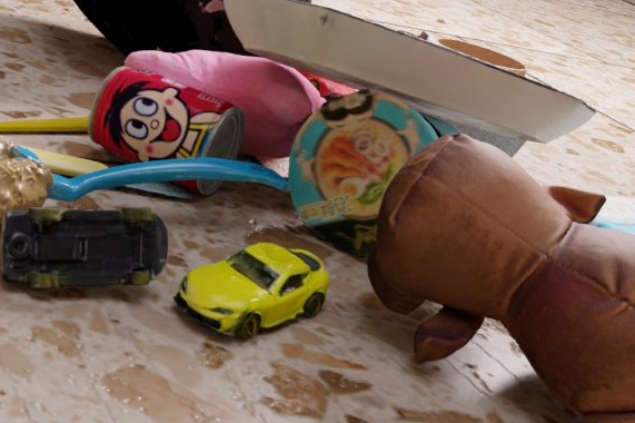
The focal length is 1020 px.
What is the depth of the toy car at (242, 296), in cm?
56.2
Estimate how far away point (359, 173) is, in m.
0.659
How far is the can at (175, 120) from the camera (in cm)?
71.5
